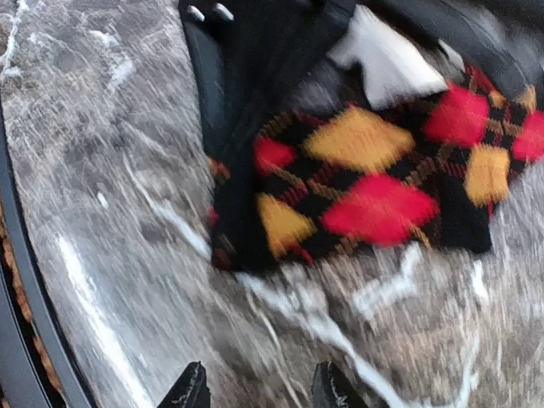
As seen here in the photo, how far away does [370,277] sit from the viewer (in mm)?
141

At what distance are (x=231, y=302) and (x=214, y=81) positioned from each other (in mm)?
91

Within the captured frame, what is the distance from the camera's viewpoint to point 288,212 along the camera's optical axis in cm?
14.5

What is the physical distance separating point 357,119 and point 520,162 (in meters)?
0.119

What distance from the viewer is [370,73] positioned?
18.5 centimetres

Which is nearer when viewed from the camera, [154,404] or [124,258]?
[154,404]

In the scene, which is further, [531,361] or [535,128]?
[535,128]

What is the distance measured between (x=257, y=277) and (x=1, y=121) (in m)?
0.183

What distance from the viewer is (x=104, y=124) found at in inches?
6.55

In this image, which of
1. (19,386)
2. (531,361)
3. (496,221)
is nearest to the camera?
(19,386)

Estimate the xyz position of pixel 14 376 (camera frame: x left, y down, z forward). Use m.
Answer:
(0.108, 0.073, 0.103)

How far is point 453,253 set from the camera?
15.0 cm

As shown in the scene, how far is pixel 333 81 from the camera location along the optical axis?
19.5 centimetres

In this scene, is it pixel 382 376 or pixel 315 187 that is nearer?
pixel 382 376

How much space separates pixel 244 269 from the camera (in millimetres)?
132

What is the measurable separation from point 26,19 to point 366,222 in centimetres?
31.4

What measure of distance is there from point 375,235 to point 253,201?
0.056 metres

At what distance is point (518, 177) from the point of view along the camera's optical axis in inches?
7.02

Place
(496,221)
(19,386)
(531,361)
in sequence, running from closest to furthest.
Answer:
(19,386), (531,361), (496,221)

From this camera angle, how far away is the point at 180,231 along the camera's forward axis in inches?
5.63

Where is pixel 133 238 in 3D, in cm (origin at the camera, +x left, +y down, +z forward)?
(6.0, 1.5, 13.9)

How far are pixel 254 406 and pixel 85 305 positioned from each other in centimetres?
7.9

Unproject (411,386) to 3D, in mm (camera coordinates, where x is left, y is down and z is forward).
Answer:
(-58, 75, 120)
